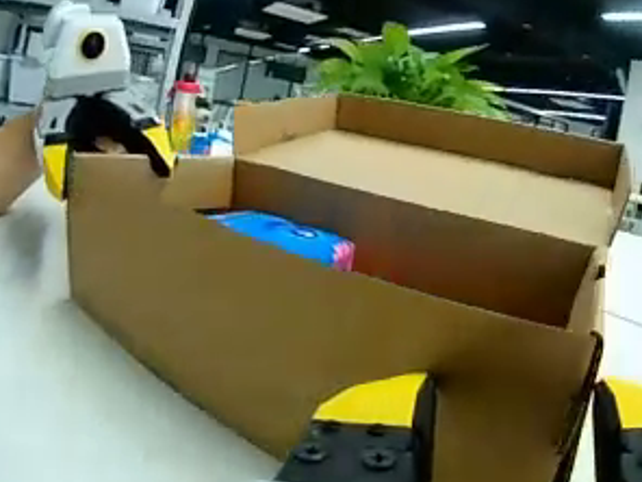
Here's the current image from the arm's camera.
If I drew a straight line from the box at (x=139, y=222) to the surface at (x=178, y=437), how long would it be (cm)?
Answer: 9.4 centimetres.
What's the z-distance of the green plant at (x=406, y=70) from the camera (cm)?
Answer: 78.4 centimetres.
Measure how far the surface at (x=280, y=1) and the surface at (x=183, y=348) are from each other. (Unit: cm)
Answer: 571.9 centimetres.
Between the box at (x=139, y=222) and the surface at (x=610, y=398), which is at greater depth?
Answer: The box at (x=139, y=222).
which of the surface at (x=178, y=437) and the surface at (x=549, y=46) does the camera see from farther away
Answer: The surface at (x=549, y=46).
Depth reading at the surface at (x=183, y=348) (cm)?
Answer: 20.2 centimetres.
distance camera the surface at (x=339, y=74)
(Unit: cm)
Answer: 86.1 centimetres.
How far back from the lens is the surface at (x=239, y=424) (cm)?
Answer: 19.3 centimetres.
